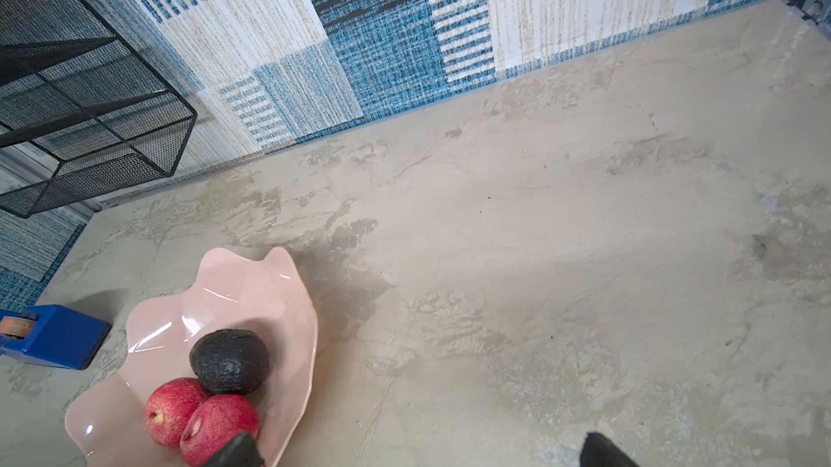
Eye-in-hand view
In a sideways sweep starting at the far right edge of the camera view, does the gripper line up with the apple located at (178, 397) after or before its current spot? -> after
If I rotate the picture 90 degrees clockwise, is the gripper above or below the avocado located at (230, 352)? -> below
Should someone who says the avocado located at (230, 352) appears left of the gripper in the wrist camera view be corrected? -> no
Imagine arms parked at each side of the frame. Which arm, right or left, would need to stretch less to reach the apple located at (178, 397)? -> left
